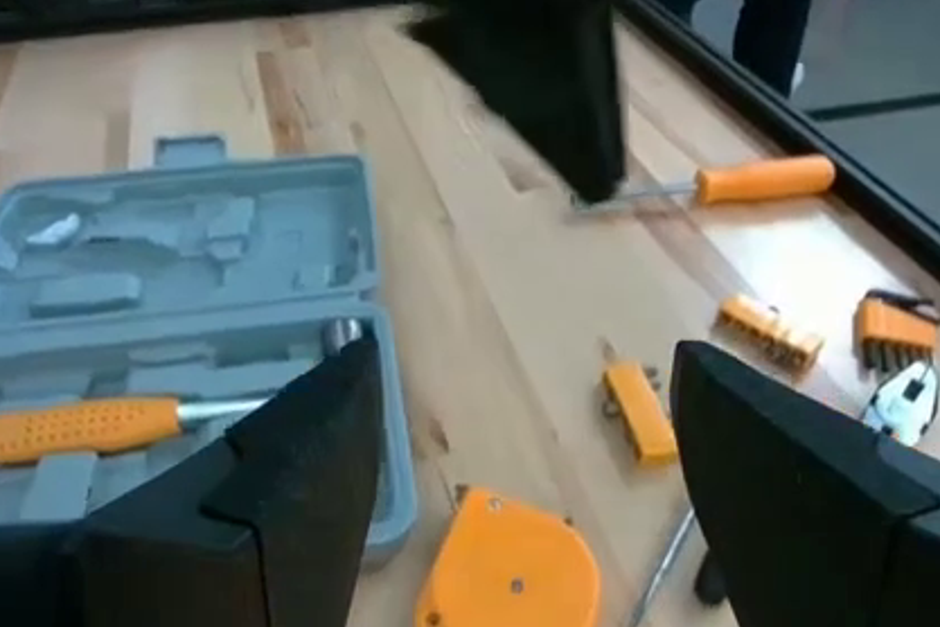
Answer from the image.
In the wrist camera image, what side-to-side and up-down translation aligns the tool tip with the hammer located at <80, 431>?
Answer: 16.9 cm left and 11.2 cm down, then it's aligned.
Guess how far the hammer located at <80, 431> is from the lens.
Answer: Around 28.7 cm.
